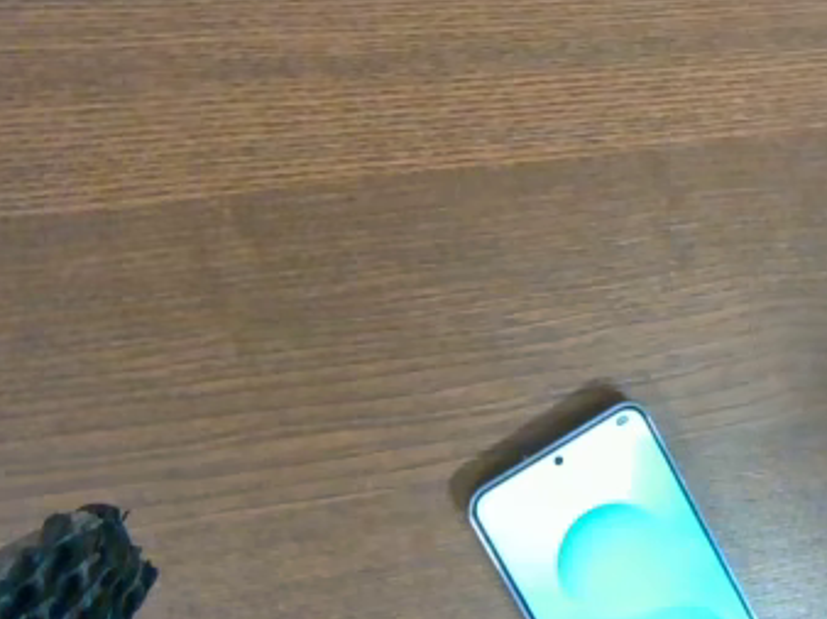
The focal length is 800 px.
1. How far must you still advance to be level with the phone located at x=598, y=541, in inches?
Looking down the gripper's axis, the fingertips are behind the phone located at x=598, y=541 by 5.2 in.
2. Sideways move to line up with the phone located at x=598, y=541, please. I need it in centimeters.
The TCP must translate sideways to align with the phone located at x=598, y=541, by 2.9 cm to the right.
